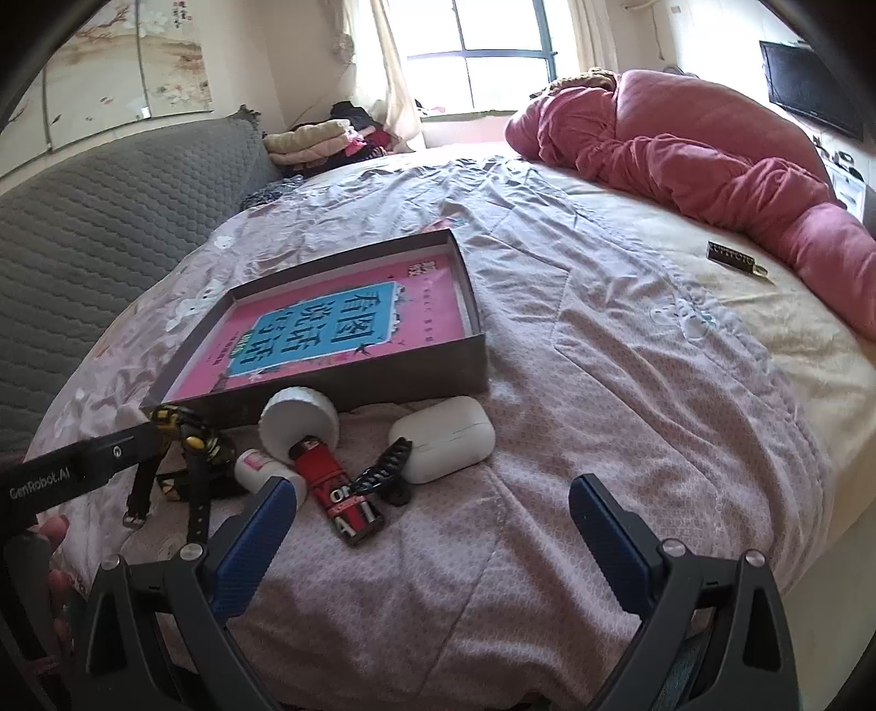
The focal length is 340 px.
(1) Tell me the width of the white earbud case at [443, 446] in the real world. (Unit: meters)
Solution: 0.046 m wide.
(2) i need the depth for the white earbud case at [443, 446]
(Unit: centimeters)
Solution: Around 17.7 cm.
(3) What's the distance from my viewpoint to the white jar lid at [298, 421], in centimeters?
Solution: Roughly 19.0 cm from the viewpoint.
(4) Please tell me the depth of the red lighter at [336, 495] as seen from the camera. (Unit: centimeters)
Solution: Estimated at 16.9 cm.
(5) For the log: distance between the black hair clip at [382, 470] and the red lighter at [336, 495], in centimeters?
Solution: About 3.0 cm.
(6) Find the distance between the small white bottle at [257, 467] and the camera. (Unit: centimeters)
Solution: Somewhere near 17.5 cm.
